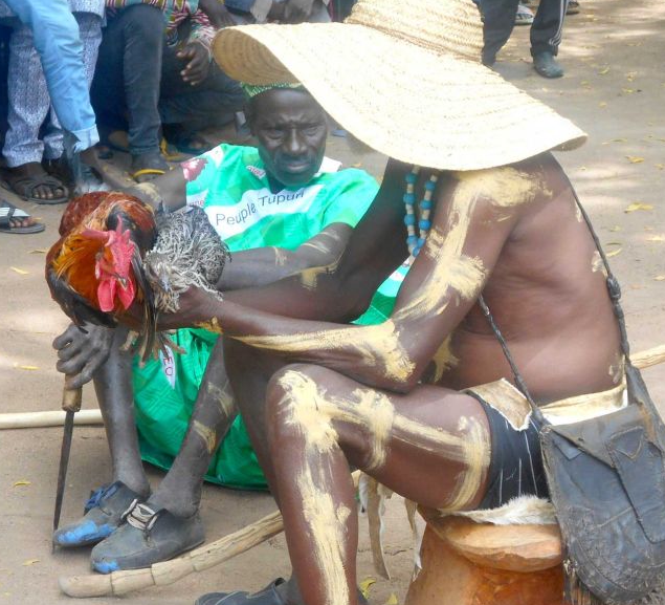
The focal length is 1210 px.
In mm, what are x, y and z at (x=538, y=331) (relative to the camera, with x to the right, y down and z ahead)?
(433, 62, 2544)

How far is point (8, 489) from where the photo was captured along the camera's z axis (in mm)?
3476

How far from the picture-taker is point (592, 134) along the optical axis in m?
7.22

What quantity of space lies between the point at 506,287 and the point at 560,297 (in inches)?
4.7

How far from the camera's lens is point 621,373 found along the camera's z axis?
264cm

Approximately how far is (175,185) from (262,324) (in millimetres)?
1302

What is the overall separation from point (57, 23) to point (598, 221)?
269 centimetres

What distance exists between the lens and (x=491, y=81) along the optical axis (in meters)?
2.55

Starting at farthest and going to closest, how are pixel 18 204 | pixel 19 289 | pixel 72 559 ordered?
pixel 18 204 → pixel 19 289 → pixel 72 559

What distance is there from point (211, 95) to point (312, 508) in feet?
15.1

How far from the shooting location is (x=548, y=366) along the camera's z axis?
8.35 feet

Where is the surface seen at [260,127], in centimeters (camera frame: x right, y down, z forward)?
(-21, -51, 353)

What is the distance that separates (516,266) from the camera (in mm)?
2487

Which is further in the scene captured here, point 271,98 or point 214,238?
point 271,98

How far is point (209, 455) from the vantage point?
3.17m

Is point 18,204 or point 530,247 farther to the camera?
point 18,204

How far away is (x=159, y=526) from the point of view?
123 inches

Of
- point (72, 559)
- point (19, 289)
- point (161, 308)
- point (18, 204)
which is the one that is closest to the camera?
point (161, 308)

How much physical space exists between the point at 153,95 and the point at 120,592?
12.0 feet

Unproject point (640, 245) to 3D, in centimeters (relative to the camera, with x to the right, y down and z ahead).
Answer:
(140, -26, 554)

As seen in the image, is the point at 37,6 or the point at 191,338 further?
the point at 37,6

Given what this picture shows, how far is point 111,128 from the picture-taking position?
662cm

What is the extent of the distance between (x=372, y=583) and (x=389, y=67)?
1340mm
